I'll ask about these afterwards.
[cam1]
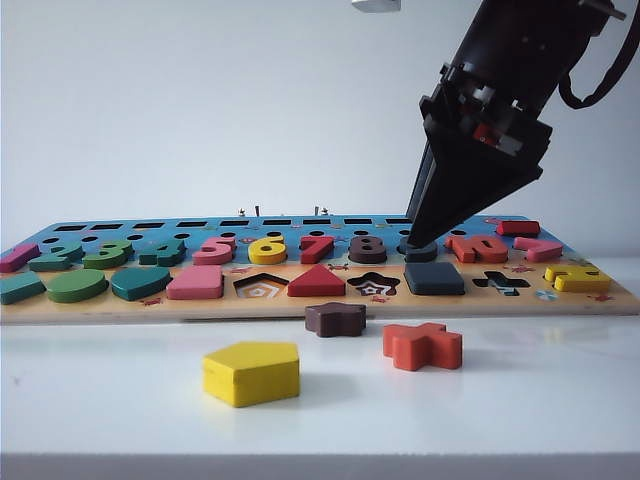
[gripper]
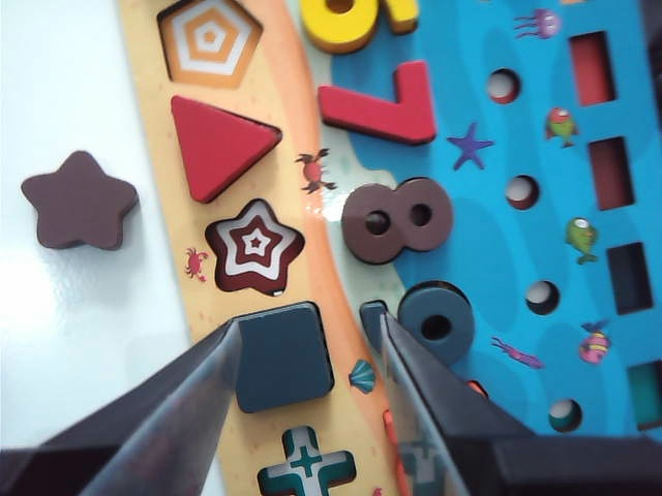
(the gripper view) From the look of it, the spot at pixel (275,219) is 16.0cm from the camera.
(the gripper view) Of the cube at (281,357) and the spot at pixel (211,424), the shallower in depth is the spot at pixel (211,424).
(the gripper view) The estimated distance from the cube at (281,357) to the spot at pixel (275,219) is 4.6cm.
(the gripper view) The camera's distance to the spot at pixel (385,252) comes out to 15.3cm.
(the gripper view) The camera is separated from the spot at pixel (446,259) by 16.0cm.
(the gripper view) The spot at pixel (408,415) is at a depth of 8.9cm.
